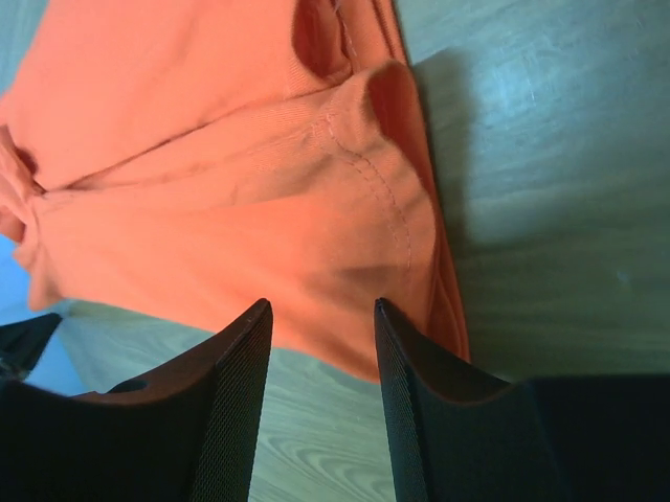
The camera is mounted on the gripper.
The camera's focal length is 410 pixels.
Measured from the camera, point column 275, row 401 is 243 millimeters away.
From the viewpoint of this photo, point column 506, row 219 is 110 millimeters away.
Out of point column 245, row 369 and point column 302, row 155, closest to the camera is point column 245, row 369.
The vector from point column 456, row 219 to point column 302, row 155 has a length of 54 millimeters.
The z-distance from the camera to point column 325, row 89 is 124 millimeters.
In this image, the depth of point column 596, row 324 is roughly 105 millimeters.
